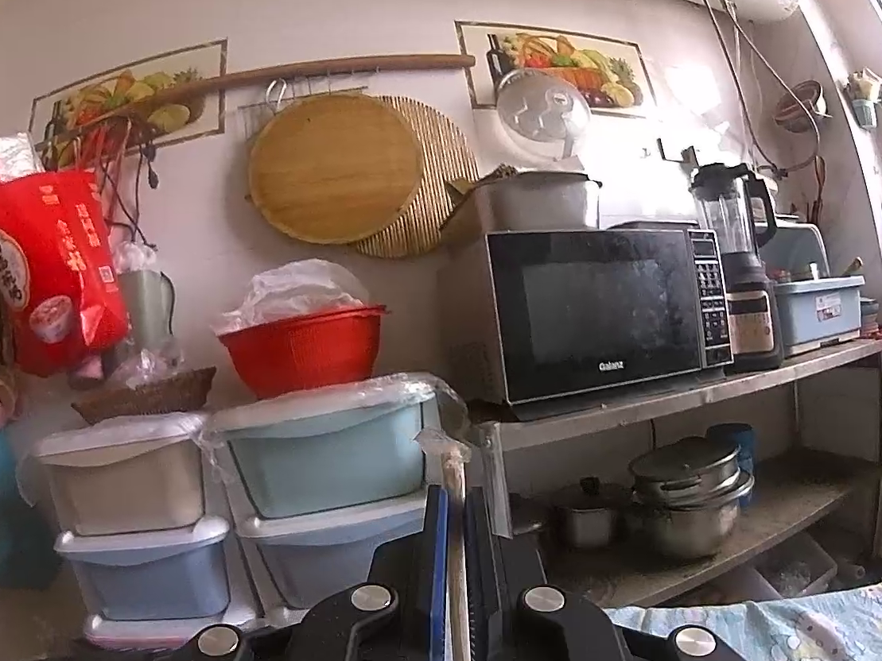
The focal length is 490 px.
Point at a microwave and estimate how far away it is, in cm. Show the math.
Position in the image: (545, 316)
Edge pixels: (573, 230), (592, 390)
Span in pixels = sqrt((592 - 573)**2 + (390 - 230)**2) = 161 px
Real span ~ 25.5 cm
Distance from the camera = focal length * real span / span in pixels = 490 * 25.5 / 161 = 77.6 cm
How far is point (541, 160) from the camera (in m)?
1.096
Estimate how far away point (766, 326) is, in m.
0.831
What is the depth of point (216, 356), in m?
0.941
